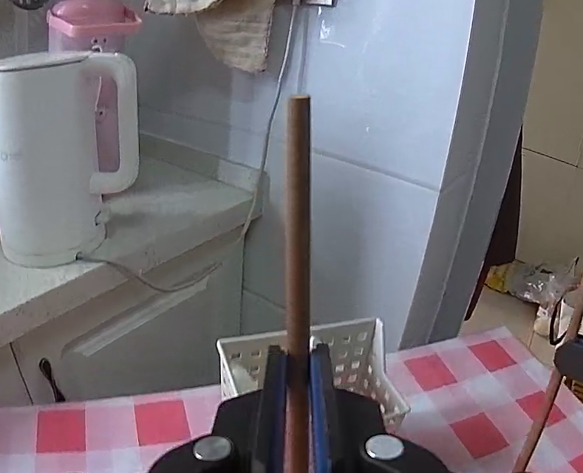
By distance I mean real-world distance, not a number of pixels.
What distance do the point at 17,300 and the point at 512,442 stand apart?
0.60 metres

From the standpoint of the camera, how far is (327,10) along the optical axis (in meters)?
0.59

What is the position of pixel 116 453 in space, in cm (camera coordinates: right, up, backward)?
(-17.9, -21.9, -40.2)

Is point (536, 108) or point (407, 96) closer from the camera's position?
point (407, 96)

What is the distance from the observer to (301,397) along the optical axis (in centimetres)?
11.7

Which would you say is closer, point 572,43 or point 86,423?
point 86,423

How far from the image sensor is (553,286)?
1.73 metres

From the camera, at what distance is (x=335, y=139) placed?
2.159 ft

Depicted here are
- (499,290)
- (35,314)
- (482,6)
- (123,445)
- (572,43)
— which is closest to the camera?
(123,445)

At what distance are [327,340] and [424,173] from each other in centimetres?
30.3

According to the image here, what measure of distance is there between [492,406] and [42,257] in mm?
595

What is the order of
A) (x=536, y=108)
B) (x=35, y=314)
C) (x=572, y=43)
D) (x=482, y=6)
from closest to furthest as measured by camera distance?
(x=35, y=314) → (x=482, y=6) → (x=572, y=43) → (x=536, y=108)

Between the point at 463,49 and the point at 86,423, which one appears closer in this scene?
the point at 86,423

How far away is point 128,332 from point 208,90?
433 mm

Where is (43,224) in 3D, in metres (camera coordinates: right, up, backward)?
(-0.300, 0.016, -0.496)

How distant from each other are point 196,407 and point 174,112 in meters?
0.58

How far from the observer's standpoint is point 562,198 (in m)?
2.06

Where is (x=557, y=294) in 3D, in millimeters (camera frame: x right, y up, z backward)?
(1126, -241, -1688)

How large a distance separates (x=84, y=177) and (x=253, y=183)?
31.2 cm

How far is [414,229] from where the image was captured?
631 millimetres

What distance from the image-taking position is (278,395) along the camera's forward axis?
0.313ft

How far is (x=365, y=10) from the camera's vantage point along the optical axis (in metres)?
0.56

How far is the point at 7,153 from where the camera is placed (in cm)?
44.6
